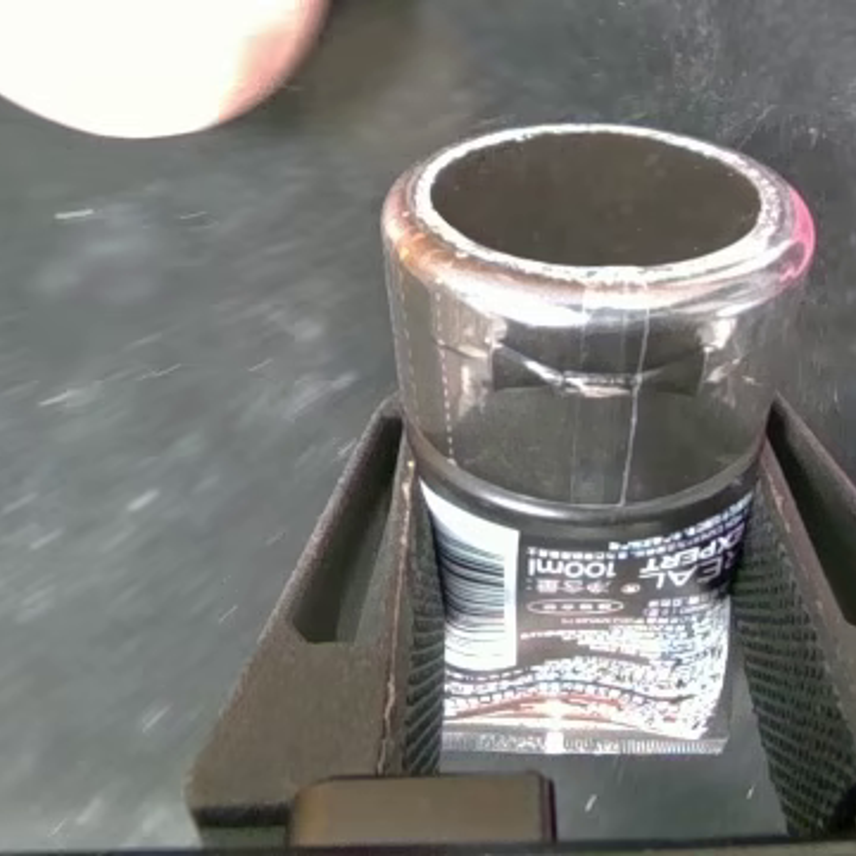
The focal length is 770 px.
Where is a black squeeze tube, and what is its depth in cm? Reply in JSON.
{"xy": [600, 246], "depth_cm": 8.9}
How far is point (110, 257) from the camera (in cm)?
16.8
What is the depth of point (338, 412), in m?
0.18
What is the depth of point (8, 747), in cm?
22.9
